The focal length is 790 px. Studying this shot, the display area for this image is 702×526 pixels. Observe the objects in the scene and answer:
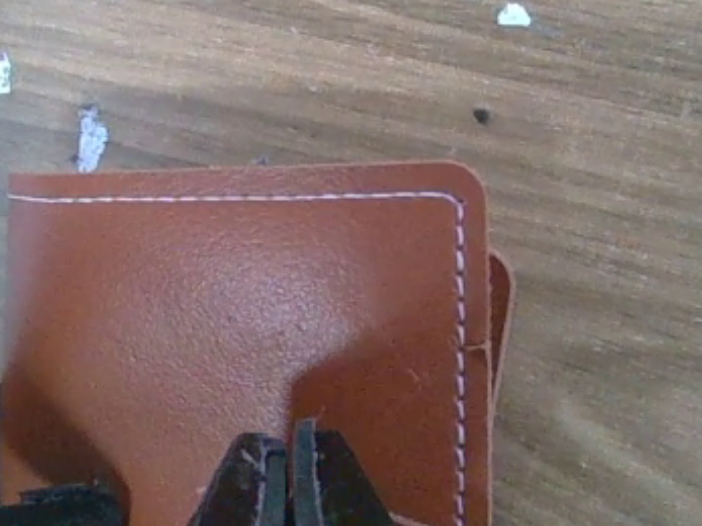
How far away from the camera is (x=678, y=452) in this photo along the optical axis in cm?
10.3

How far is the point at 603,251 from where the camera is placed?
4.09 inches

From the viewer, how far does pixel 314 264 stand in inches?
3.81

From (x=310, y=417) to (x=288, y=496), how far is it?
0.059 feet

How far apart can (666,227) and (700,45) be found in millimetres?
23

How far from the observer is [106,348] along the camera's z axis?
10.8 cm

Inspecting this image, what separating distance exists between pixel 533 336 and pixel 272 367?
0.035 m

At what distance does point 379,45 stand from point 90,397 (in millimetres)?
64

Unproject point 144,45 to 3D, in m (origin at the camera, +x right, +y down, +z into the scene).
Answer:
(-0.034, -0.036, 0.125)

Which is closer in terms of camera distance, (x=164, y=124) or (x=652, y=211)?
(x=652, y=211)

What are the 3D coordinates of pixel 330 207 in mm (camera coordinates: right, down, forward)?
(-3, -7, 96)

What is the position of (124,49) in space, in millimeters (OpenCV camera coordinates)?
(-38, -35, 127)

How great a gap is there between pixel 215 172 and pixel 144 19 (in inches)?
1.61

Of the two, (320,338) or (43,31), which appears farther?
(43,31)

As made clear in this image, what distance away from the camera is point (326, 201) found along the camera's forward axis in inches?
3.77

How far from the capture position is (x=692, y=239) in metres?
0.100

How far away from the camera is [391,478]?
9.5cm

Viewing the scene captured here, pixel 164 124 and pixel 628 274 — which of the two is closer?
pixel 628 274

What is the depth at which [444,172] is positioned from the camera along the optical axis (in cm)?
9.2

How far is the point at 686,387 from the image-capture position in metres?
0.102

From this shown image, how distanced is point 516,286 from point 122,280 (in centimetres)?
5.3
